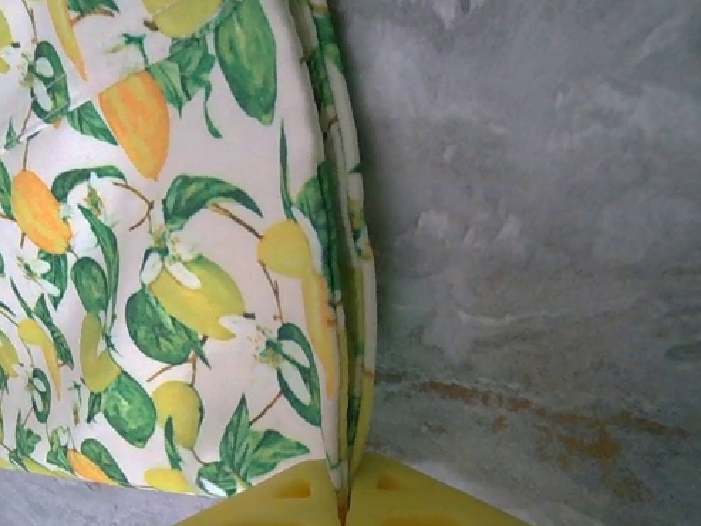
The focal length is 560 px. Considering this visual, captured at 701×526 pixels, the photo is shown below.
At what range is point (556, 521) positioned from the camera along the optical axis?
0.282 ft

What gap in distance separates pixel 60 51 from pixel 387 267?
87 millimetres

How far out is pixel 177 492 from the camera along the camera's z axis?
0.514ft

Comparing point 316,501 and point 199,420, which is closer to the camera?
point 316,501

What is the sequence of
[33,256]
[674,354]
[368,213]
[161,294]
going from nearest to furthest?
[674,354], [368,213], [161,294], [33,256]

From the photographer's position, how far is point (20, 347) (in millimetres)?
180

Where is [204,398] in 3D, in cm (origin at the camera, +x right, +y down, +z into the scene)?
(-3.3, 3.1, 12.5)

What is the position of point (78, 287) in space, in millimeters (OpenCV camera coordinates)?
(-71, 7, 143)

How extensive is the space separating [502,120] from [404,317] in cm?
3.5

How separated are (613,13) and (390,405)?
0.068m

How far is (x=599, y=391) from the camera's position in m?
0.076

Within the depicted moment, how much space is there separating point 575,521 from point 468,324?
3.4cm

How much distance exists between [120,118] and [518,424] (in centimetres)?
9.4

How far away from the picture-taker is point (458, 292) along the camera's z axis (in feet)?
0.275

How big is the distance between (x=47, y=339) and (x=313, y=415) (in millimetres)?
104

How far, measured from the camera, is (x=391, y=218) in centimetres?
8.7

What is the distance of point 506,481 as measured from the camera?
89mm

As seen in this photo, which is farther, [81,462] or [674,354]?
[81,462]

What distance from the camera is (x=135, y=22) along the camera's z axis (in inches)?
3.99

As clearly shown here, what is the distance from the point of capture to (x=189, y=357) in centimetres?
12.3

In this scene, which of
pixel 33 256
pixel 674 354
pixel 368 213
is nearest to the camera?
pixel 674 354

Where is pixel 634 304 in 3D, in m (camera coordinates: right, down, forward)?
(0.036, 0.005, 0.070)

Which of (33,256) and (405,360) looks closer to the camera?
(405,360)
